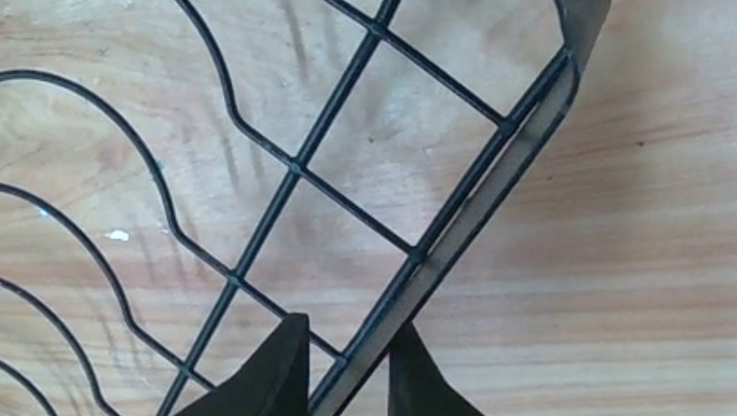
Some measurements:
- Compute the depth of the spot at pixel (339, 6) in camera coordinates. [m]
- 0.175m
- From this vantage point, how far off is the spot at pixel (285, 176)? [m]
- 0.194m
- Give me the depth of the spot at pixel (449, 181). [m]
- 0.180m
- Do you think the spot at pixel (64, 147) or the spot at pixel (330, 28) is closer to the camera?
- the spot at pixel (330, 28)
